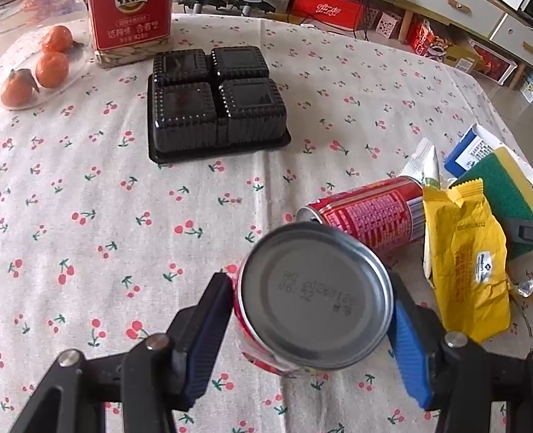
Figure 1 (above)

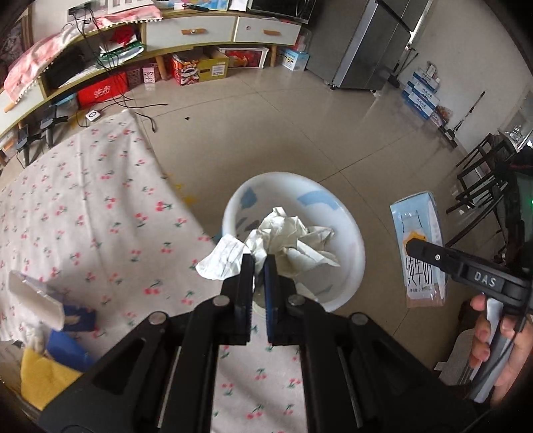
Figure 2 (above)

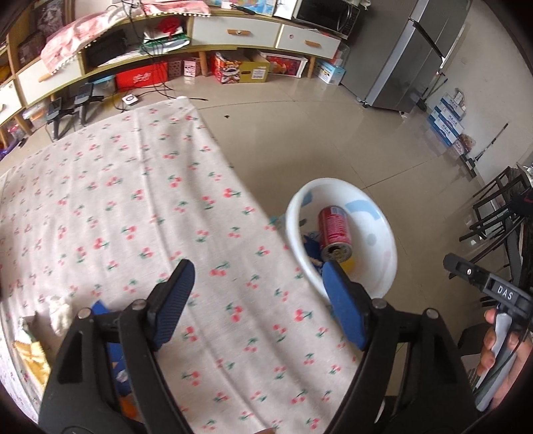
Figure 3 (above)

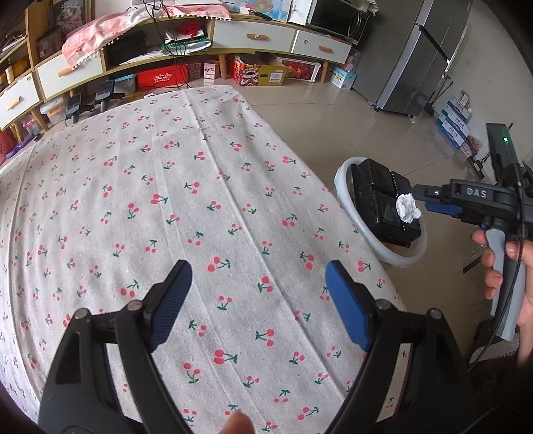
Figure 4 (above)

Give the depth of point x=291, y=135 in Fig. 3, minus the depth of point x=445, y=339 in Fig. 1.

738 mm

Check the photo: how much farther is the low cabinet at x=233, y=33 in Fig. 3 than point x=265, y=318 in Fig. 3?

around 567 mm

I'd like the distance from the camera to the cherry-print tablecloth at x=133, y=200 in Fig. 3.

around 192 mm

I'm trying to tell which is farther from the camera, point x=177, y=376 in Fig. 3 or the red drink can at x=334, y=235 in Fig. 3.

the red drink can at x=334, y=235 in Fig. 3

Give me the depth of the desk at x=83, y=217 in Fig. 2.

around 168 mm

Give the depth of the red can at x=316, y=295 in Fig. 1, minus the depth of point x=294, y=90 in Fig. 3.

-952 mm

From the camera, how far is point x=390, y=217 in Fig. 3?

around 714 mm

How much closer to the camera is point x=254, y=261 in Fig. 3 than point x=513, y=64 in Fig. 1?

874 mm

